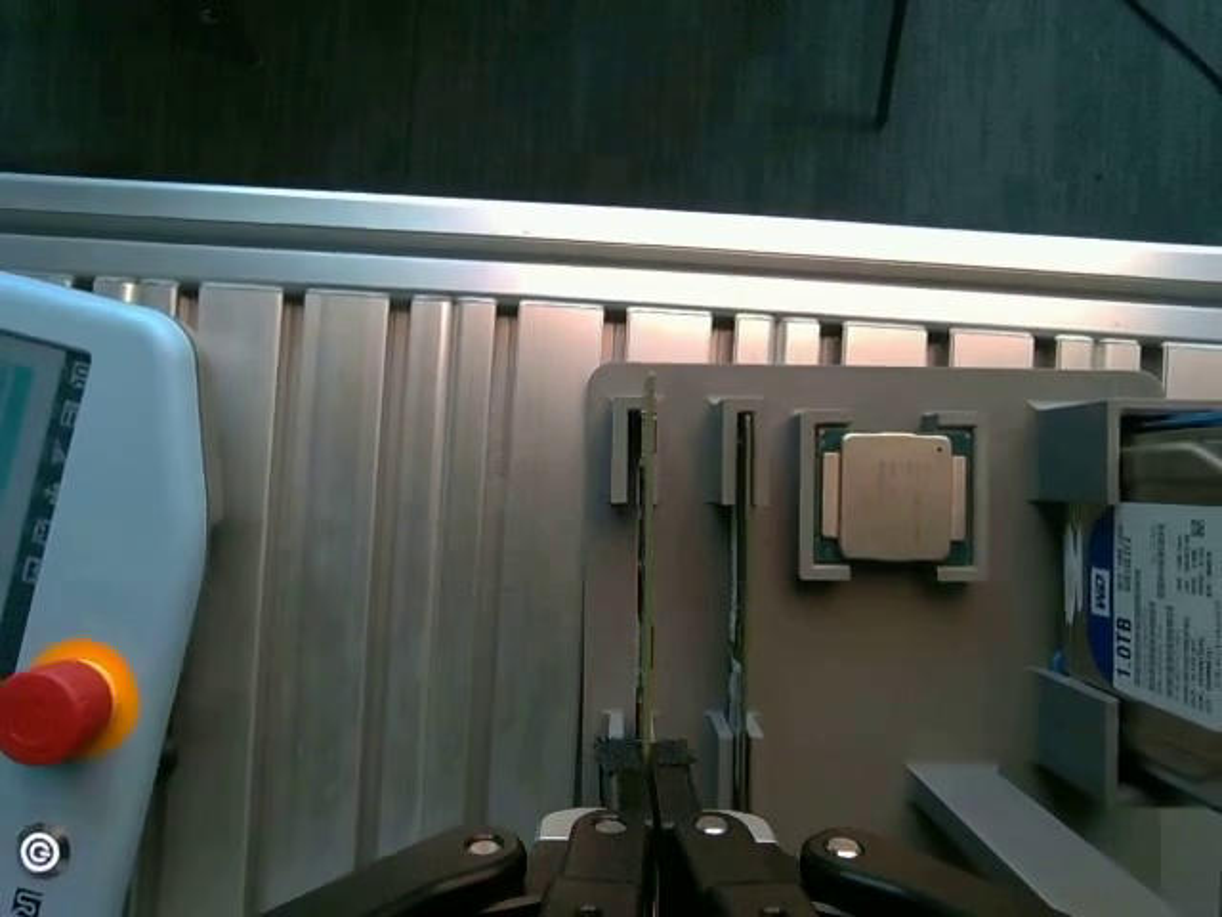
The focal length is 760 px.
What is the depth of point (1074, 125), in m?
1.151
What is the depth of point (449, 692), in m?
0.274
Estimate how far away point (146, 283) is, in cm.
27.7
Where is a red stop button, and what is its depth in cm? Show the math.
Location: (58, 705)
Opposite edges: (57, 661), (57, 763)
Apparent size = 763 - 661 = 102 px
Real size ≈ 2.9 cm
Depth = focal length · real size / apparent size = 760 · 2.9 / 102 = 21.6 cm
